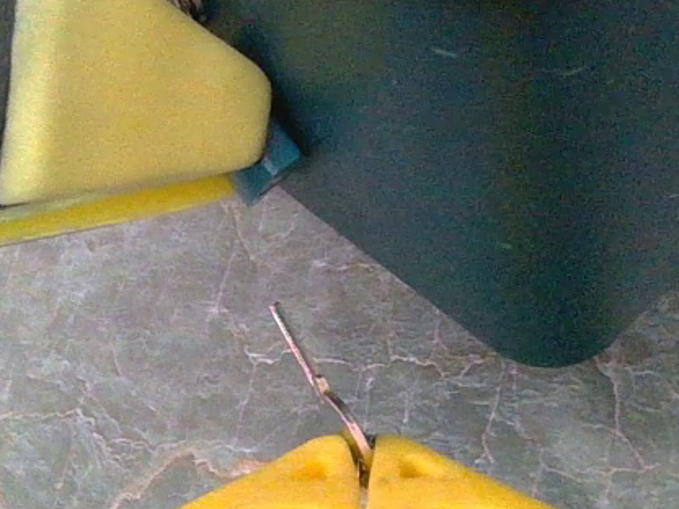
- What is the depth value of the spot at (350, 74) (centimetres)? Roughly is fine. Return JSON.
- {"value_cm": 7}
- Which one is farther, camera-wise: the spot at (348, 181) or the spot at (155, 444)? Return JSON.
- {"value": "spot at (155, 444)"}
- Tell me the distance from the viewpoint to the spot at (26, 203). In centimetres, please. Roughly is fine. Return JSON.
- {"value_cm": 8}
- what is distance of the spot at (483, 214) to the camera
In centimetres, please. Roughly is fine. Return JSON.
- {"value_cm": 7}
